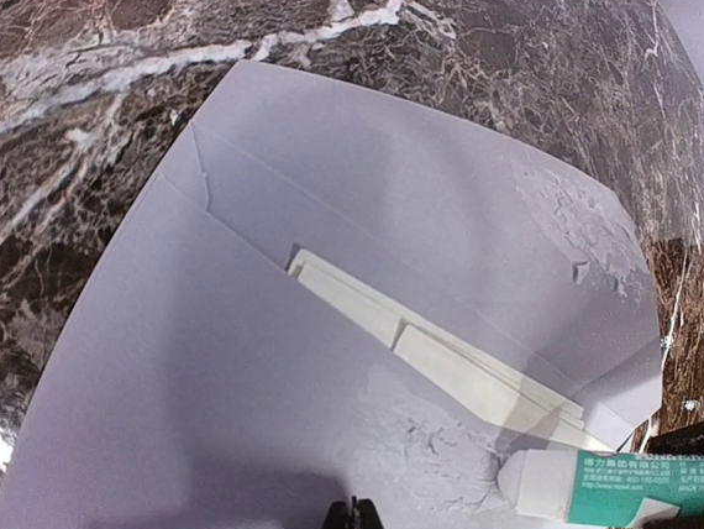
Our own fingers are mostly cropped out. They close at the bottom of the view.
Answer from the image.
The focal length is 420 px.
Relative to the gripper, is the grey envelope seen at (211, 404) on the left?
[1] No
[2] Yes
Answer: 2
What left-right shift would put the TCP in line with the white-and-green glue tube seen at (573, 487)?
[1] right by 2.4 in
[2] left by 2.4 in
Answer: 1
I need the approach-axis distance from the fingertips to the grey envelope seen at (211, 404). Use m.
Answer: 0.006 m
